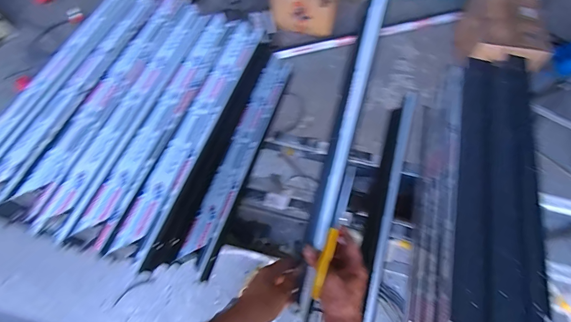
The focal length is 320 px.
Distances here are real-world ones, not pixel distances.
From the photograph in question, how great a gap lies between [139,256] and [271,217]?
0.33 meters

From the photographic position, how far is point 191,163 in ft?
2.03

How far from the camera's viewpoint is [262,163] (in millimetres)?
1491

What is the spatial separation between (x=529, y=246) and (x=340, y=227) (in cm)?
33.2

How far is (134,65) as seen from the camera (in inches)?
28.43

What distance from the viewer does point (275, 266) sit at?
55.6 centimetres

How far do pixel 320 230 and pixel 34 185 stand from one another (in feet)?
1.73

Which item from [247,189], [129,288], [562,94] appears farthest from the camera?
[562,94]

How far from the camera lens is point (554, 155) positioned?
1.55 metres

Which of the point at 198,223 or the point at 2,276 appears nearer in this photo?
the point at 198,223

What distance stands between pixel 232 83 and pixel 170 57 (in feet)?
0.54

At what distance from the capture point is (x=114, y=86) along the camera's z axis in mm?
693

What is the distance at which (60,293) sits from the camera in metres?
1.42

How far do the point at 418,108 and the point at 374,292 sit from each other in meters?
0.46

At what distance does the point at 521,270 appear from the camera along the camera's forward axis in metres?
0.51

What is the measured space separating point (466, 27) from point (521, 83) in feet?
4.96

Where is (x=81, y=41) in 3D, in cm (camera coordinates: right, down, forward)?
(-46.5, -27.5, 74.1)

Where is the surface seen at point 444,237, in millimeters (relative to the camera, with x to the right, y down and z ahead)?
(279, 132, 549)

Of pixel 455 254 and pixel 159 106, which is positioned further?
pixel 159 106

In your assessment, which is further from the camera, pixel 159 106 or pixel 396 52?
pixel 396 52

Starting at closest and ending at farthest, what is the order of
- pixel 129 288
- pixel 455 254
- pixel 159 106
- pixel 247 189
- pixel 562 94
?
pixel 455 254 < pixel 159 106 < pixel 247 189 < pixel 129 288 < pixel 562 94

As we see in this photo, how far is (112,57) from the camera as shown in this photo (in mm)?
726

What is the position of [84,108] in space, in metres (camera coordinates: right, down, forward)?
(-0.411, -0.108, 0.671)
